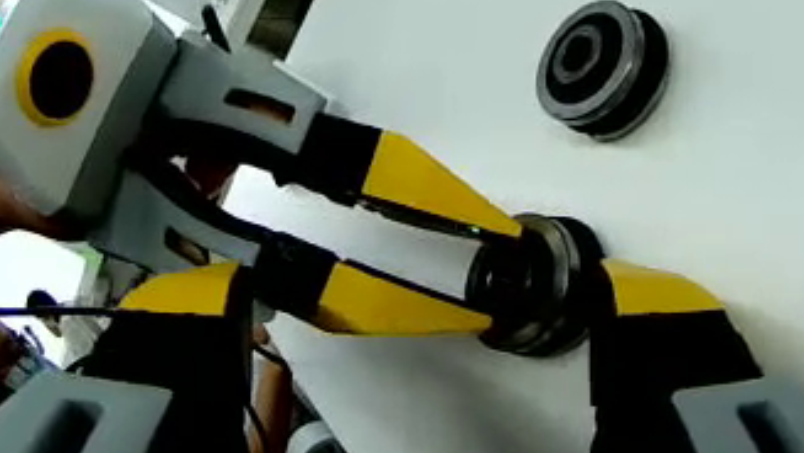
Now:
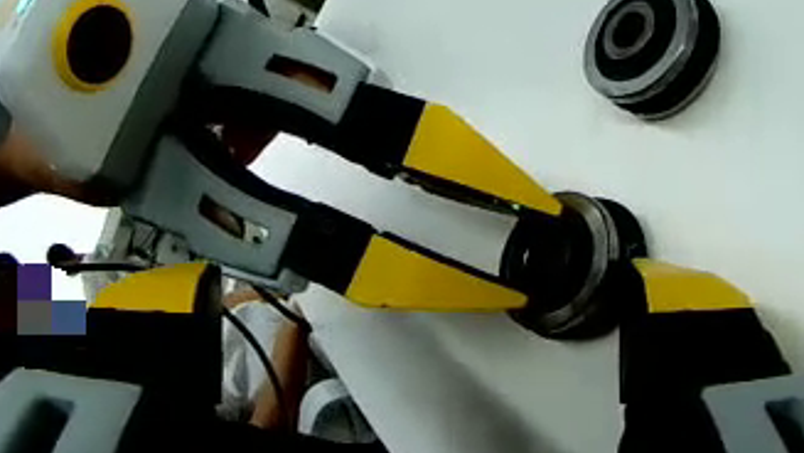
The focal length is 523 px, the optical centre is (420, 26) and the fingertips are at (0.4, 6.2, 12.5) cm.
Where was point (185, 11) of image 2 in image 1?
[144, 45]
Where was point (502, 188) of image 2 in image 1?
[461, 212]
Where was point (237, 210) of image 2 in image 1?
[201, 241]
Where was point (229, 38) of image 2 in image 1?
[189, 72]
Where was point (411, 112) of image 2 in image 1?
[368, 140]
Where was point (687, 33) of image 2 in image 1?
[633, 52]
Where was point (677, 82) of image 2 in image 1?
[628, 100]
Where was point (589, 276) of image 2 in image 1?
[553, 294]
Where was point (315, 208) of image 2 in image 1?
[278, 237]
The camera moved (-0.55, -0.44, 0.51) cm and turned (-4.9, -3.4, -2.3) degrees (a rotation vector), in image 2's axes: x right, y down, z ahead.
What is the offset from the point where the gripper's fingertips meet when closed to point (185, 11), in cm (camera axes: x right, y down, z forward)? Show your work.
In image 1: (144, 45)
Lens distortion: too large to triangulate
Depth ≈ 13.6 cm
Right of the camera ≈ -6.6 cm
Down from the camera ≈ -0.4 cm
From the fingertips = (right, down, depth) - fingertips = (-6.6, -0.4, 13.6) - (0.4, 6.2, 12.5) = (-7.0, -6.6, 1.1) cm
Between the fingers? no
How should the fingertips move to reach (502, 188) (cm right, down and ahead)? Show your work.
In image 1: (461, 212)
Lens distortion: too large to triangulate
Depth ≈ 13.6 cm
Right of the camera ≈ 2.2 cm
Down from the camera ≈ 4.4 cm
From the fingertips = (right, down, depth) - fingertips = (2.2, 4.4, 13.6) - (0.4, 6.2, 12.5) = (1.8, -1.8, 1.1) cm
Between the fingers? maybe
